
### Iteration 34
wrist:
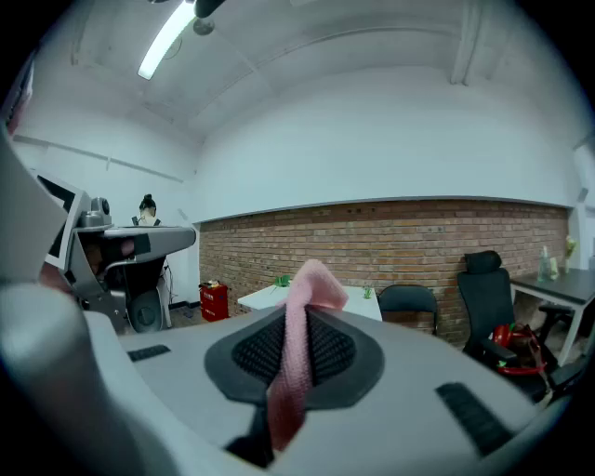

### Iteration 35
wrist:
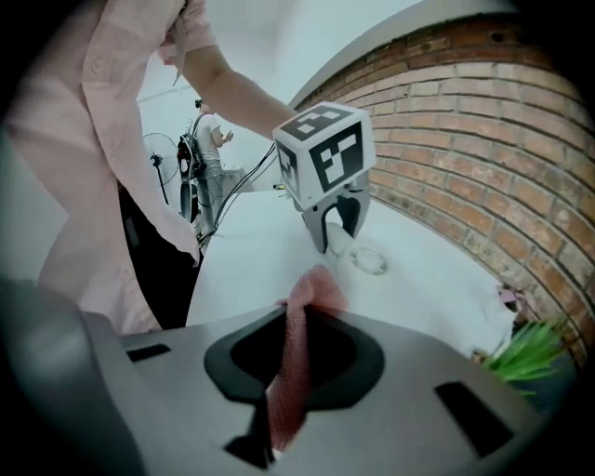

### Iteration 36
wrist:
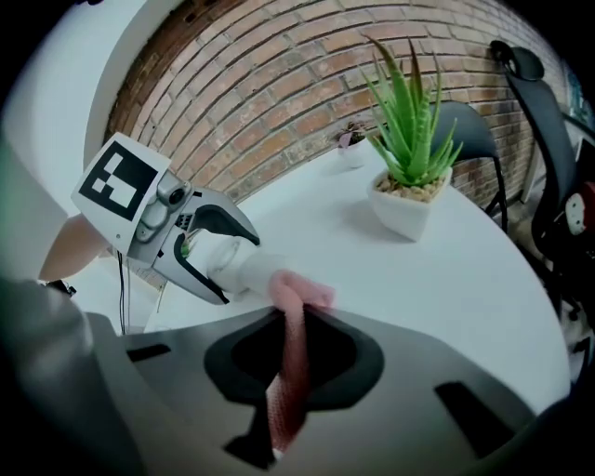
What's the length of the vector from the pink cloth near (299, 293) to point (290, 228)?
Approximately 4.5 inches
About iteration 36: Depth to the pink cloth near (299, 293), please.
Approximately 4.2 inches
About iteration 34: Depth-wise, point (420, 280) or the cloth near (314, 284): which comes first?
The cloth near (314, 284)
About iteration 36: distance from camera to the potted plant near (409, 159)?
Approximately 2.7 inches
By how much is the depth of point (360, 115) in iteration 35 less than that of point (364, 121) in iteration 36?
3.4 inches
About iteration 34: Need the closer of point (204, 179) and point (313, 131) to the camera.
Point (313, 131)
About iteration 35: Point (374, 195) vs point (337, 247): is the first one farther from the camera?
Yes
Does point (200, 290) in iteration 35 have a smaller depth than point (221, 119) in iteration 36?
Yes
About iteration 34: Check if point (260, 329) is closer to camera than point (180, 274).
Yes
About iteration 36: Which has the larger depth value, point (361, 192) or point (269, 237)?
Point (269, 237)
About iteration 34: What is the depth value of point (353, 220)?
Approximately 42.8 inches
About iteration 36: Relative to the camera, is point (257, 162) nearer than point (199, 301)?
No
